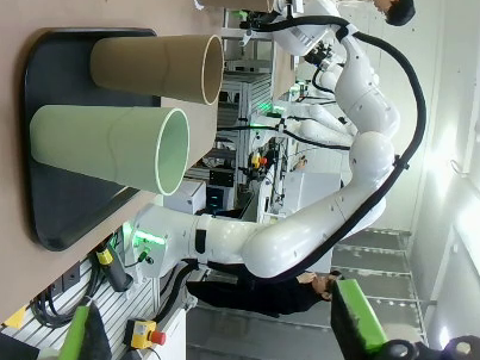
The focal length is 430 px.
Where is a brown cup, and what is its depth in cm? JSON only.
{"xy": [176, 67], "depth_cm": 47.9}
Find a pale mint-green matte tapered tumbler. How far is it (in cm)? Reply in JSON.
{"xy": [126, 147], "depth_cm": 38.2}
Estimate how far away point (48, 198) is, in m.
0.476
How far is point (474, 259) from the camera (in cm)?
313.0
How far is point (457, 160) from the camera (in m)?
3.843
